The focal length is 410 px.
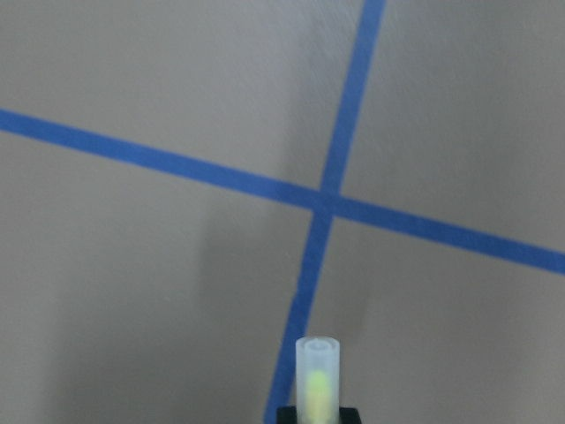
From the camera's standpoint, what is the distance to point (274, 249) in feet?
0.652

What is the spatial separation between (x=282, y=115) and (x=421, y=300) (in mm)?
112

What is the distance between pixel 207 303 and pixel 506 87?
0.588ft

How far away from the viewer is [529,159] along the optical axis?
197mm

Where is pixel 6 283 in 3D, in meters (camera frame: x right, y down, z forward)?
(-0.137, 0.036, 0.201)

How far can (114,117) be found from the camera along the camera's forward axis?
199 mm

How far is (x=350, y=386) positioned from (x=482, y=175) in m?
0.121

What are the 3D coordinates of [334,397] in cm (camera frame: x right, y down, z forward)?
(1.9, 6.8, 14.8)

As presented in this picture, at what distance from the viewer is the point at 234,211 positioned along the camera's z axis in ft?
0.653

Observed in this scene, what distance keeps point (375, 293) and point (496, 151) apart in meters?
0.090

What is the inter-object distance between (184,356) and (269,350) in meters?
0.042

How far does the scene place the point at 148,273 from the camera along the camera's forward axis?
0.200 m

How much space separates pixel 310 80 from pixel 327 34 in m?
0.024

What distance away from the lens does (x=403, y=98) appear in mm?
197

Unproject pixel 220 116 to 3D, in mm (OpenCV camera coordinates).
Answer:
(-30, -46, 198)

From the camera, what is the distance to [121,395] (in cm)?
20.1

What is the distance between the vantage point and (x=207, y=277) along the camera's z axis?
19.9 cm

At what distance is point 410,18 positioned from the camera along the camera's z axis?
0.196m
